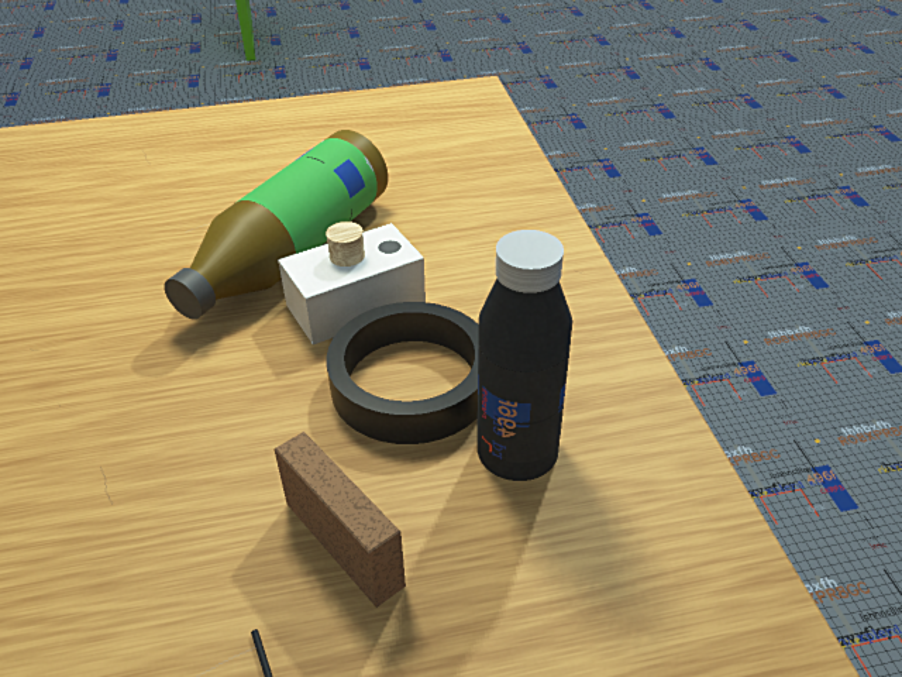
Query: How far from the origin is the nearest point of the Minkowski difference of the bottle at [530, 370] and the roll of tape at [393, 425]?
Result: 9 mm
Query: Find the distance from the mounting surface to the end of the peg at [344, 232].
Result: 18 mm
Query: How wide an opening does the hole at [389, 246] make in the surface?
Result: 15 mm
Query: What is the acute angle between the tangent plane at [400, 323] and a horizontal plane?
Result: 90 degrees
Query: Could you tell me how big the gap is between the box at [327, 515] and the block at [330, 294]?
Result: 114 mm
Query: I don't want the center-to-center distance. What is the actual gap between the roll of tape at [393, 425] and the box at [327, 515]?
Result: 44 mm
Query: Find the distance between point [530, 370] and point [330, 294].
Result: 169 mm
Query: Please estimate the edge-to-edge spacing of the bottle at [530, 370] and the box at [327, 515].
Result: 77 mm
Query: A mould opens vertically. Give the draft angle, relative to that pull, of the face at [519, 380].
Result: 0 degrees
